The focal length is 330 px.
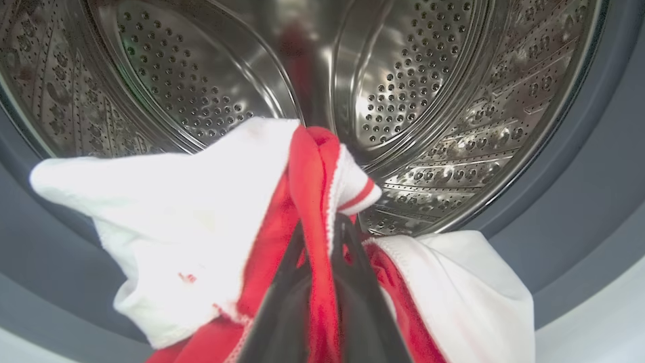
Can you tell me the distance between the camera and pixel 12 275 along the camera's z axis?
5.20 inches

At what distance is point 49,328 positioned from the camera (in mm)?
140

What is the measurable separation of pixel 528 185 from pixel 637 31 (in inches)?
3.37

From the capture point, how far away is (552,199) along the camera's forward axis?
0.16 meters

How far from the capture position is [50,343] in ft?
0.47

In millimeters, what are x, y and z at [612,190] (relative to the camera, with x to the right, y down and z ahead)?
(122, 4, 134)

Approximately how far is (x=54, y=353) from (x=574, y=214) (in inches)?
9.66

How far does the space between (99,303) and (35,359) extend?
0.03 m

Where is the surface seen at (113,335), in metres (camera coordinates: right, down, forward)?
(-0.099, 0.074, 0.156)

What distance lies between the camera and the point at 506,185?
198 millimetres

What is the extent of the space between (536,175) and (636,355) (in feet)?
0.35

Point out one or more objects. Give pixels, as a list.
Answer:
- clothes (181, 231)
- drum (425, 34)

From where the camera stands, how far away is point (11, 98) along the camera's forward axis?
0.498 feet

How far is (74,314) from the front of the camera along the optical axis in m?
0.15

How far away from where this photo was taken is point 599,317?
155 millimetres
